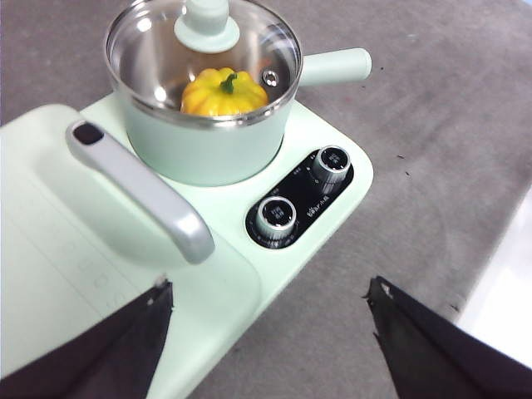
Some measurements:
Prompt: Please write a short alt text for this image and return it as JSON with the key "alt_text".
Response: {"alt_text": "A pale green cooking appliance with two knobs, holding a pot with a clear lid and a small yellow pumpkin visible inside."}

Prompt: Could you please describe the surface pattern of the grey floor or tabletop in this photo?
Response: Mottled grey, like concrete

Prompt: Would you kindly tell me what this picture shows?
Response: A pale green countertop cooker with a long handle and two control knobs holds a lidded pot with a yellow pumpkin-shaped item visible through the lid, while dark gripper fingers reach in from the bottom.

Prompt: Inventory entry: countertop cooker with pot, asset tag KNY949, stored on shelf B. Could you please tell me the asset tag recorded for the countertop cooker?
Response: The recorded asset tag is KNY949.

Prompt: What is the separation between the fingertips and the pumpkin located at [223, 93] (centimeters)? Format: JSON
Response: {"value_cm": 24}

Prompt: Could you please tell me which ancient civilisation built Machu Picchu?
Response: Machu Picchu was built by the Inca civilisation in the 15th century.

